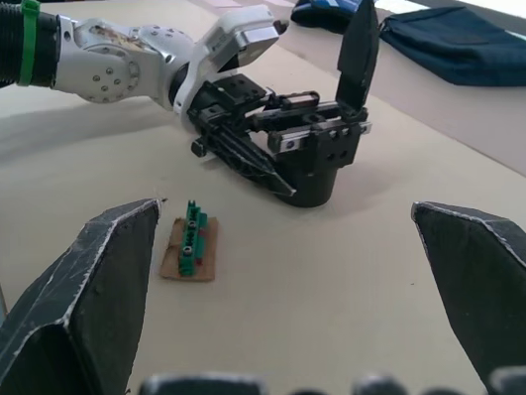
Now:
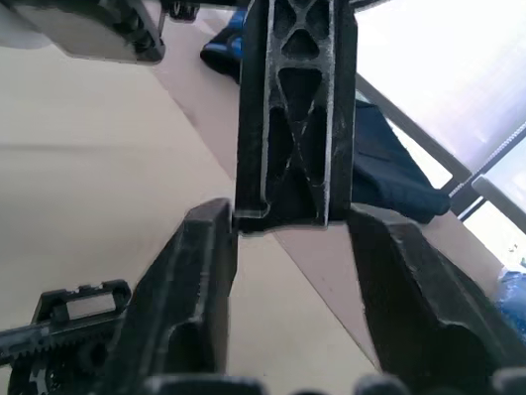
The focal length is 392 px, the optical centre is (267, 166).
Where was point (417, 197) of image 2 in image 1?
[524, 57]
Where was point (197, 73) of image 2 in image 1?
[296, 33]
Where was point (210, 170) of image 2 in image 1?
[328, 80]
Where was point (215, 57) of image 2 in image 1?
[303, 15]
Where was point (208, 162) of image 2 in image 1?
[325, 76]
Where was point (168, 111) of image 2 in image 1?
[283, 55]
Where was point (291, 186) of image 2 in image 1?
moved
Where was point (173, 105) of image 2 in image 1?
[285, 52]
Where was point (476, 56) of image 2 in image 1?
out of view
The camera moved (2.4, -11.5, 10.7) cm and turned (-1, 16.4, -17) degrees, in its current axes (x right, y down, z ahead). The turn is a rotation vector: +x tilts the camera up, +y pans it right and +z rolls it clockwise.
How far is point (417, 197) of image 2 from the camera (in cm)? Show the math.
In image 1: (524, 57)
Lens distortion: small
Corrected for the turn = (524, 57) rotated by (1, -16.4, 17) degrees = (405, 119)
Disparity in y = 119 - 197 = -78 px
Pixels from centre = 119 - 166 = -47 px
Depth = (focal length * move down - pixels from centre * move ahead) / disparity = (392 * (-11.5) - (-47) * 10.7) / (-78) = (-4508 - (-502.9)) / (-78) = -4005.1 / (-78) = 51.3 cm
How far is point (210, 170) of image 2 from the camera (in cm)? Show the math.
In image 1: (328, 80)
Lens distortion: small
Corrected for the turn = (328, 80) rotated by (1, -16.4, 17) degrees = (240, 79)
Disparity in y = 79 - 170 = -91 px
Pixels from centre = 79 - 166 = -87 px
Depth = (focal length * move down - pixels from centre * move ahead) / disparity = (392 * (-11.5) - (-87) * 10.7) / (-91) = (-4508 - (-930.9)) / (-91) = -3577.1 / (-91) = 39.3 cm
